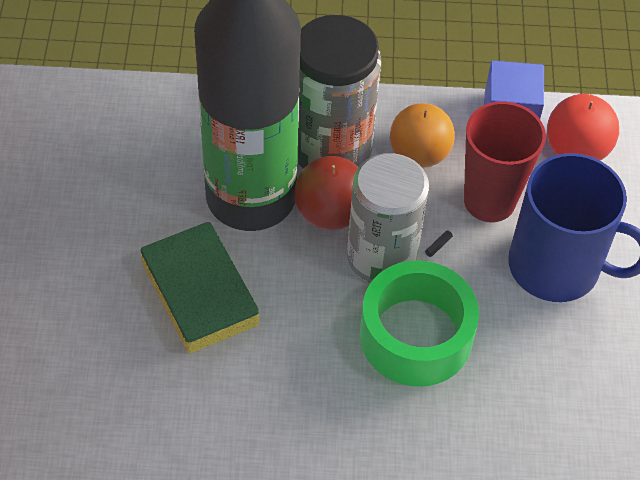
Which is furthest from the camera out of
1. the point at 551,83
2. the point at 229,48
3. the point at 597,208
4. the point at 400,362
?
the point at 551,83

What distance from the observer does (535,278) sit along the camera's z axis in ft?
3.991

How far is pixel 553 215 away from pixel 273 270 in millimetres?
271

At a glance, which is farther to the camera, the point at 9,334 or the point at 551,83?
the point at 551,83

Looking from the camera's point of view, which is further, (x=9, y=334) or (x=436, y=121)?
(x=436, y=121)

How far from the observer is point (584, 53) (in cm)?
264.2

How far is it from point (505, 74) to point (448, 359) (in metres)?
0.323

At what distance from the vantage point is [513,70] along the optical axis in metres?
1.322

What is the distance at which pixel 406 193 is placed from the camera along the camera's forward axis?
114.8cm

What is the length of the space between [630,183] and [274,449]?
45.1 cm

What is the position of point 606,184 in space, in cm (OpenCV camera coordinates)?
(25.7, -5.0, 119.5)

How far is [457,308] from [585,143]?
0.218 metres

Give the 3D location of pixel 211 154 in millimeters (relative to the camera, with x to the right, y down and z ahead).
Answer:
(-97, -77, 1194)

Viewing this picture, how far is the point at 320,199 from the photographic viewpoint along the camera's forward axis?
1.224 metres

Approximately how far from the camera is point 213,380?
3.870 ft

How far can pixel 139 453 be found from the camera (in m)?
1.139

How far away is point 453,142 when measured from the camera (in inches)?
51.05

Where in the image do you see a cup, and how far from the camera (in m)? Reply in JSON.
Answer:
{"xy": [501, 142], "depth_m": 1.264}
